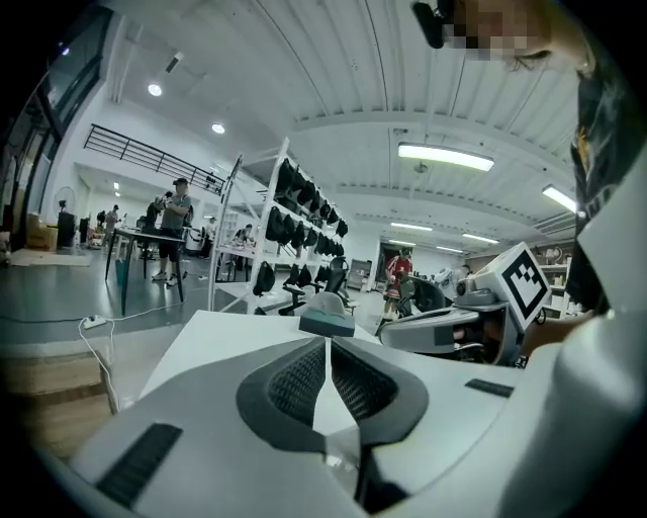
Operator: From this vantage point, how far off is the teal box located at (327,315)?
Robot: ~718 millimetres.
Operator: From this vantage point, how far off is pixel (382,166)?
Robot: ~2403 millimetres.
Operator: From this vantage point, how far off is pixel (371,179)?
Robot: ~2936 millimetres.
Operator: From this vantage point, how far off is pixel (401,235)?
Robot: ~4320 millimetres.
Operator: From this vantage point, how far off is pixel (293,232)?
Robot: ~1262 millimetres.
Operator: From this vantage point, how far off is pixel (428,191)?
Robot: ~2791 millimetres.
